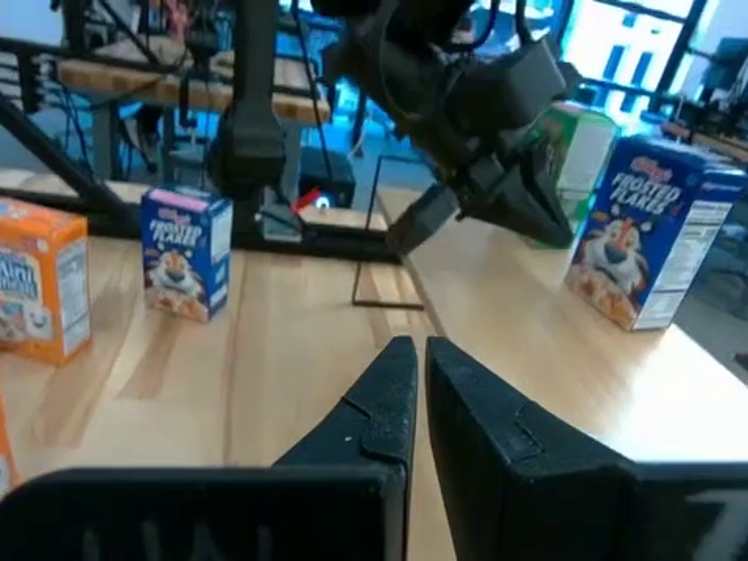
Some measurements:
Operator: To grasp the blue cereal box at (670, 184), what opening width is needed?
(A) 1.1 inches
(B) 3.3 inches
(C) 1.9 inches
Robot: B
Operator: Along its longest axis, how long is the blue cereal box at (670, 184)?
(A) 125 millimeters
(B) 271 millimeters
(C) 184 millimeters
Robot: A
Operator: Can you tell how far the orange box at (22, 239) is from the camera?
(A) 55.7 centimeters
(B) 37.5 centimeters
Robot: B
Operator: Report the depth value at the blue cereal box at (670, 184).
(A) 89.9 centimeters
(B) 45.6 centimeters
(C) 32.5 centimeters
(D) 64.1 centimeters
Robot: C
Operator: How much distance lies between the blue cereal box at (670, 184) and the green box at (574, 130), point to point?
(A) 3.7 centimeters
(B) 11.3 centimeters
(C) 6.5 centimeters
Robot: B
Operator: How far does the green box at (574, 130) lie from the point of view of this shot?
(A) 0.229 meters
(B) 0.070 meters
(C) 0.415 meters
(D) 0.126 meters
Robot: C
